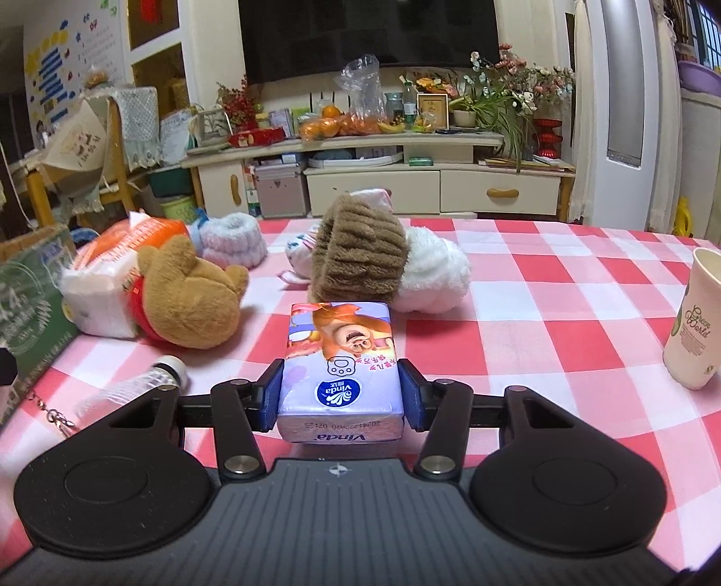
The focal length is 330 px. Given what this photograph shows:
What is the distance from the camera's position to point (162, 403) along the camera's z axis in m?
0.076

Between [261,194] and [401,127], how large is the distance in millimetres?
605

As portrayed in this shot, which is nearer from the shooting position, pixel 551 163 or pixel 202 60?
pixel 551 163

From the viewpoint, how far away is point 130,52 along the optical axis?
1306 mm

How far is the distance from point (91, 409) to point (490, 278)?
289 millimetres

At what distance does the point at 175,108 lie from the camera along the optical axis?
1.503 meters

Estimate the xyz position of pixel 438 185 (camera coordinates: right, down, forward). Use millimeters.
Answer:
(330, -357, 1154)

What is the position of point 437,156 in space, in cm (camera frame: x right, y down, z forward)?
(33.2, -46.8, 114.9)

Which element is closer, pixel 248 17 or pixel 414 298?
pixel 414 298

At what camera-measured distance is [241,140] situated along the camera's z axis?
128.1 cm

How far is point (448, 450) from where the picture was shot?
0.061 meters

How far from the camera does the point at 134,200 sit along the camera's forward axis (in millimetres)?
1484

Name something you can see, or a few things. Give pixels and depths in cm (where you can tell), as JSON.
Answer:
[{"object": "small tissue pack", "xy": [340, 365]}, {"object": "checked tablecloth", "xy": [541, 316], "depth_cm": 19.8}, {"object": "paper cup", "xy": [694, 325]}, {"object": "brown teddy bear", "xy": [189, 293], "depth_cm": 19.7}, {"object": "brown fuzzy slipper", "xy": [361, 248]}, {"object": "clear bottle", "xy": [135, 388]}]

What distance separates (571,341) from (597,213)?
117.1 centimetres

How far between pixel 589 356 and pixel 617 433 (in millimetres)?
58

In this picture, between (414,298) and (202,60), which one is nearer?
(414,298)

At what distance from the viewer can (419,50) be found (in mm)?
1107

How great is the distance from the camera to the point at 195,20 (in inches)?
46.95
